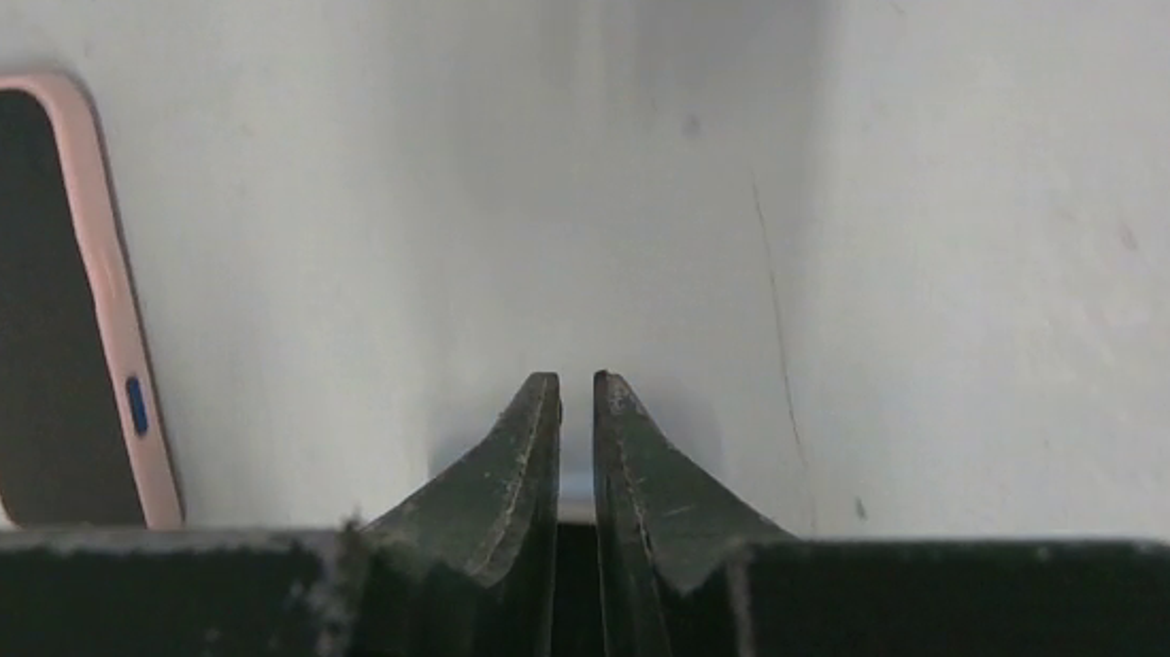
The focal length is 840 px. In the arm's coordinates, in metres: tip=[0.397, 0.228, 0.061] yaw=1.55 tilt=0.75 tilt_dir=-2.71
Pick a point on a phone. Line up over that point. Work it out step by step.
Phone: pixel (3, 158)
Where the gripper would land: (656, 311)
Gap right in the image ≈ -0.188 m
Gap up in the image ≈ 0.033 m
Image right, in the arm's axes = (cos(yaw), sin(yaw)) = (cos(1.55), sin(1.55)) = (0.021, 1.000)
Image up, in the arm's axes = (-sin(yaw), cos(yaw)) = (-1.000, 0.021)
Move = gap right × image right + gap up × image up = -0.188 × (0.021, 1.000) + 0.033 × (-1.000, 0.021) = (-0.037, -0.187) m
Target = tip + move = (0.397, 0.228) + (-0.037, -0.187) = (0.360, 0.041) m
Distance to move = √((-0.037)² + (-0.187)²) = 0.191 m
Lined up before the move (within 0.02 m)? 0.191 ≥ 0.02, so no
